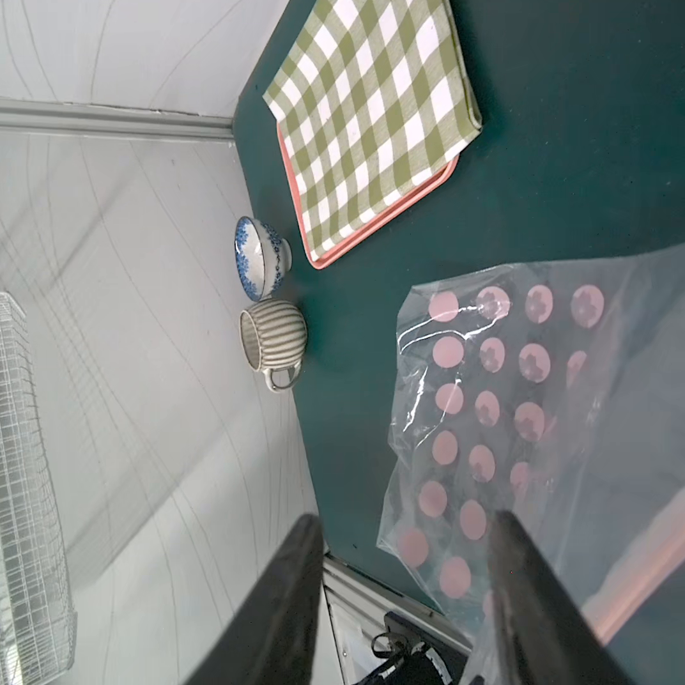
Along the approach axis only, how far from the fingertips to the green checked cloth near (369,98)?
=> That'd be 413 mm.
In which direction and by how much should the end effector translate sideways to align with the green checked cloth?
=> Close to 32 mm left.
